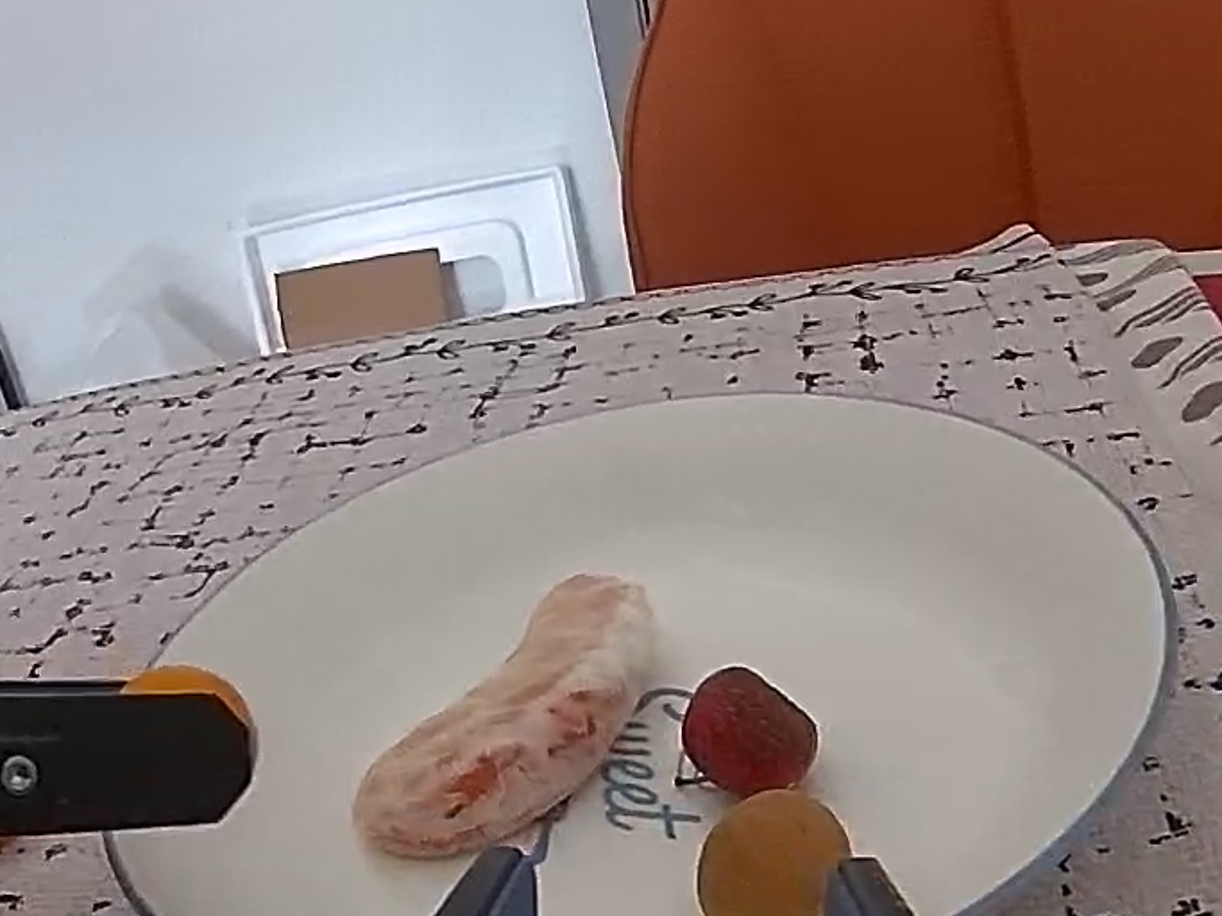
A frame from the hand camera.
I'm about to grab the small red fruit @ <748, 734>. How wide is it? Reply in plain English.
For the small red fruit @ <748, 734>, the width is 26 millimeters.
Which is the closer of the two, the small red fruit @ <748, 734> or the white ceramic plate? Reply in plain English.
From the camera's viewpoint, the closer of the small red fruit @ <748, 734> and the white ceramic plate is the small red fruit.
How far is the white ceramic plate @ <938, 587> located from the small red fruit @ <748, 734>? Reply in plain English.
A string stretched from the white ceramic plate @ <938, 587> to the small red fruit @ <748, 734> would measure 64 millimeters.
